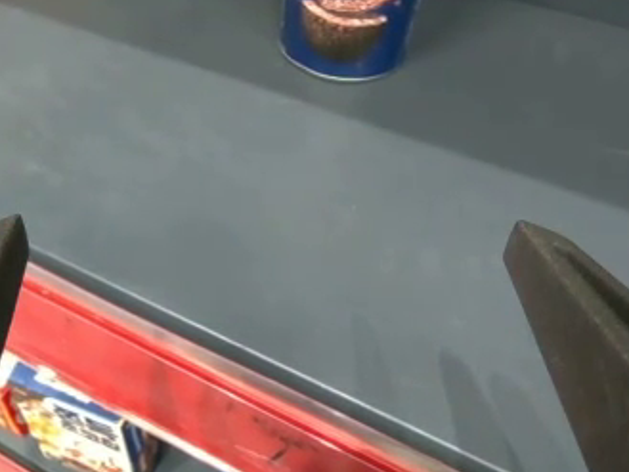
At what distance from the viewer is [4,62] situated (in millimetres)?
313

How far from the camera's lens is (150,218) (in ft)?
0.838

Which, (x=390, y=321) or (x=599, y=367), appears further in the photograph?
(x=390, y=321)

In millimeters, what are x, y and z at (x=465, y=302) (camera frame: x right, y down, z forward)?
(57, 26, 252)

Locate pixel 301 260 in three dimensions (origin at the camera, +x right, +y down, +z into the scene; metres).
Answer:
(-0.006, 0.010, 0.253)

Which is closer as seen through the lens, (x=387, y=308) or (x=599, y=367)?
(x=599, y=367)

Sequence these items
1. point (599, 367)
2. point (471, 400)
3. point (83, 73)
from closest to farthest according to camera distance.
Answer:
point (599, 367), point (471, 400), point (83, 73)

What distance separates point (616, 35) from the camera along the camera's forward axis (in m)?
0.384

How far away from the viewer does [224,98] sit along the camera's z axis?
0.309 m

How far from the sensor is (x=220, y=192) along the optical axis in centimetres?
26.9

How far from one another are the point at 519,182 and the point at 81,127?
0.665 feet

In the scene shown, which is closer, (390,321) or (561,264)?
(561,264)

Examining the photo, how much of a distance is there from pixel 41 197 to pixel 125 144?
0.047 metres

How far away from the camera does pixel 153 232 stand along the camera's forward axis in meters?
0.251

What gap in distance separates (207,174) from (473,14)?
203 millimetres

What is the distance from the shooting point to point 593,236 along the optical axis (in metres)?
0.283

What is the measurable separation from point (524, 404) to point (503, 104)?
0.163m

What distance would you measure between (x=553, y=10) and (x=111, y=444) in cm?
41.7

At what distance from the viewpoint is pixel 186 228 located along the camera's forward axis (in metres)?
0.255

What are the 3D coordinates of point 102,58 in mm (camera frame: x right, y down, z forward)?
(-112, -94, 320)

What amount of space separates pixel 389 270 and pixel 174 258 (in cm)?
8.5

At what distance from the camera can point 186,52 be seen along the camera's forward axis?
0.329 metres

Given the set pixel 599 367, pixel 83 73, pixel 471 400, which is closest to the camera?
pixel 599 367
